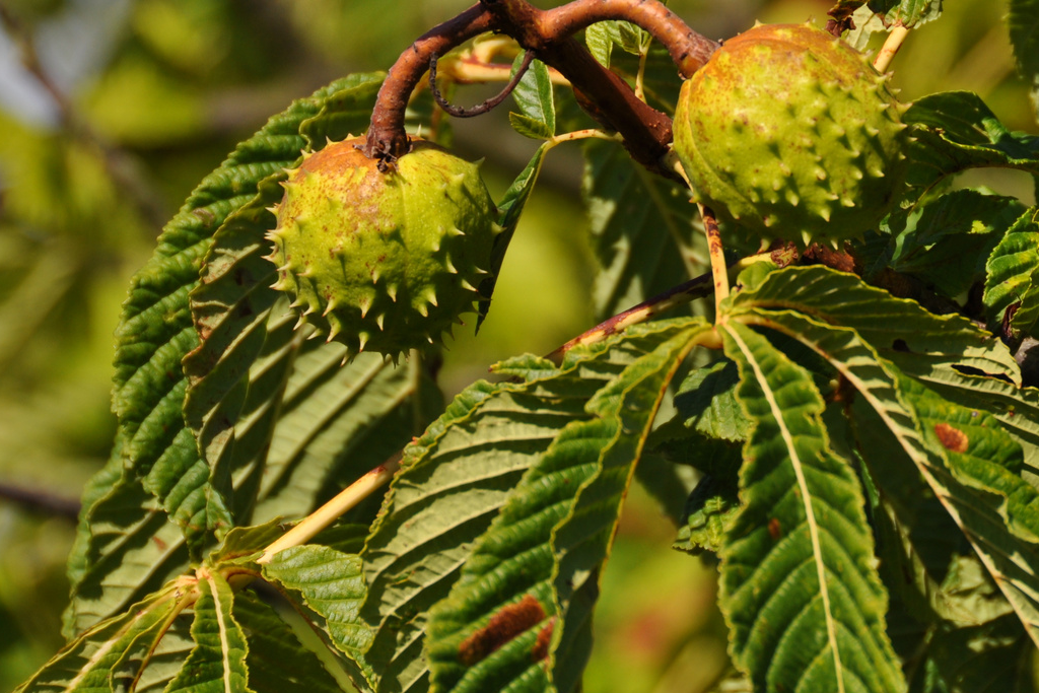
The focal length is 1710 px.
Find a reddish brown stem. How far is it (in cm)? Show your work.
Position in the image: (636, 15)
Edges: (544, 11), (719, 47)
Apparent span = √((719 - 544)² + (47 - 11)²) = 179 px
True span ≈ 4.0 cm
Distance from the camera = focal length · true span / apparent span = 1710 · 4.0 / 179 = 38.2 cm
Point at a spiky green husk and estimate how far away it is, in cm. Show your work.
Position in the image: (383, 245)
Edges: (274, 251), (496, 232)
Apparent span = √((496 - 274)² + (251 - 232)²) = 223 px
True span ≈ 5.1 cm
Distance from the camera = focal length · true span / apparent span = 1710 · 5.1 / 223 = 39.1 cm
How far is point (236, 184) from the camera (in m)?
0.436
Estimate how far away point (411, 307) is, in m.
0.388
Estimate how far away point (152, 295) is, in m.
0.426
